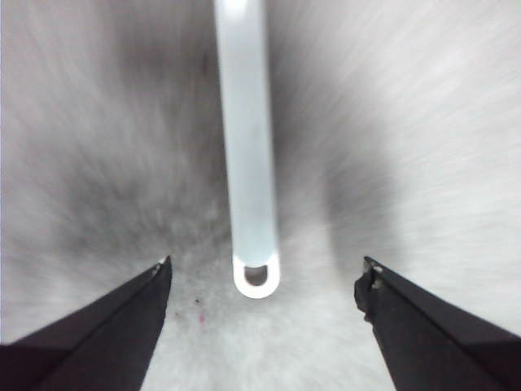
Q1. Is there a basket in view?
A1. No, there is no basket in view.

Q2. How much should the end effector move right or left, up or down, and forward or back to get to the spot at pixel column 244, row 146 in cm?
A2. To get to the spot at pixel column 244, row 146: 1.0 cm to the left, 3.5 cm up and 4.7 cm forward.

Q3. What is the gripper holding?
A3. The gripper isn't holding anything; its fingers are open.

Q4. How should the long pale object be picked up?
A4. Close the gripper gently across its narrow sides.

